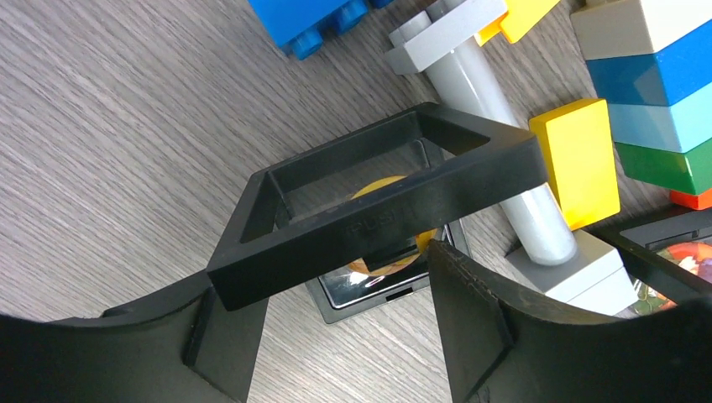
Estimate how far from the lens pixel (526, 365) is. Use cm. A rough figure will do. 7 centimetres
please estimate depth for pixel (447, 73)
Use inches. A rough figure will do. 5 inches
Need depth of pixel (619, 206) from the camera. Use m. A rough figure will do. 0.15 metres
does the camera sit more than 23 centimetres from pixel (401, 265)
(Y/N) N
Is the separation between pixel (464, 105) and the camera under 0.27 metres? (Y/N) Y
